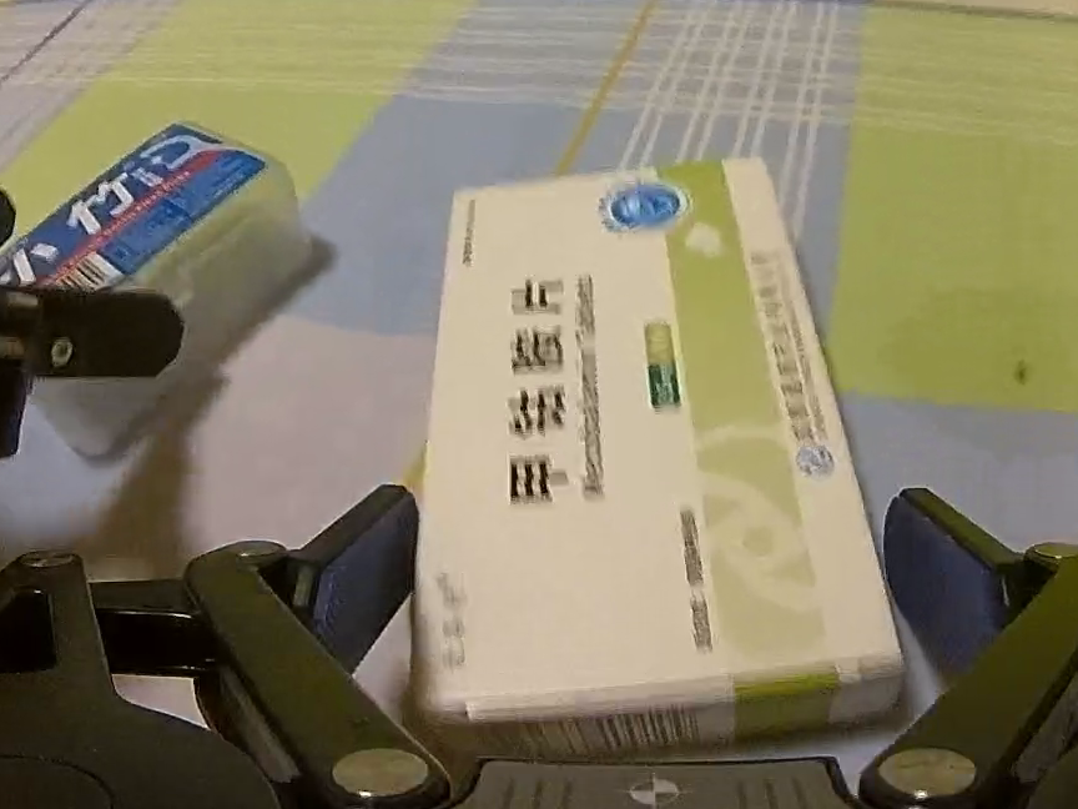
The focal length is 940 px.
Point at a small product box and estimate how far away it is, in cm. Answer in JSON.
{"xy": [644, 528], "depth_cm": 12.6}
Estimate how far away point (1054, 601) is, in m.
0.082
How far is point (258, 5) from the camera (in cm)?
34.9
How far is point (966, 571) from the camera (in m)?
0.103
